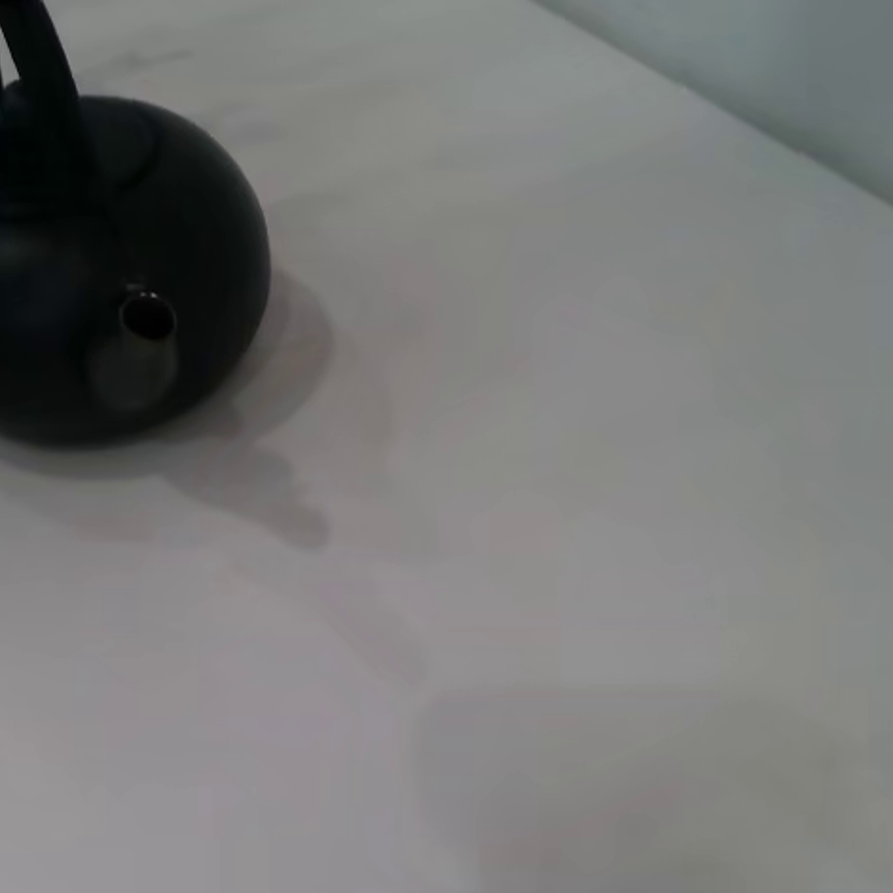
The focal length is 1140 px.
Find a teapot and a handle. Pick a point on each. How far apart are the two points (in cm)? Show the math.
Teapot: at (71, 266), depth ~ 34.2 cm
Handle: at (42, 86), depth ~ 31.8 cm
Gap in the image plane ~ 4.5 cm
Depth gap = 34.2 - 31.8 = 2.4 cm
Distance = sqrt(gap in the image plane**2 + depth gap**2) = sqrt(4.5**2 + 2.4**2) = 5.1 cm
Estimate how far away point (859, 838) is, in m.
0.276
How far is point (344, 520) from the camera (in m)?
0.365
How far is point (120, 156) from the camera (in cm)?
36.0
